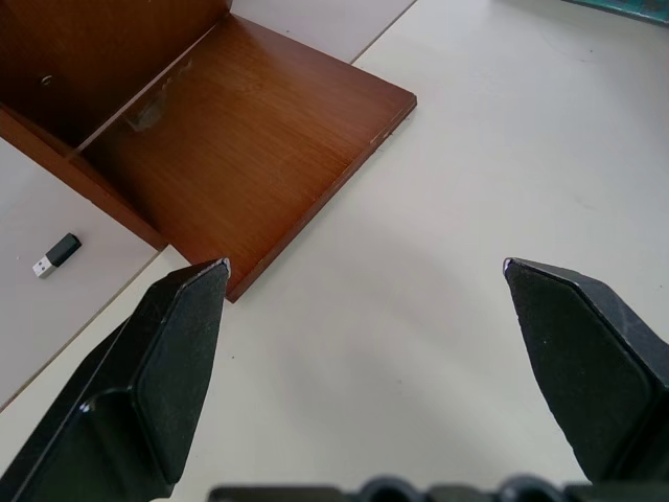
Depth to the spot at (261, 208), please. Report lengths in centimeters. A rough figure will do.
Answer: 25 centimetres
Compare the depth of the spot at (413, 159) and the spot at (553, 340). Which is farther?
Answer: the spot at (413, 159)
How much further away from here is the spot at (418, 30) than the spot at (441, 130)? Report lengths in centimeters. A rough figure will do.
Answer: 4 centimetres
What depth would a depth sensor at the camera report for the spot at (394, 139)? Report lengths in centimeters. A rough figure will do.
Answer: 26 centimetres
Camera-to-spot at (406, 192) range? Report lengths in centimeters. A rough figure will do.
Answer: 24 centimetres
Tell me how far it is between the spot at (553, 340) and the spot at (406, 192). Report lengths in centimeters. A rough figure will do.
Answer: 17 centimetres
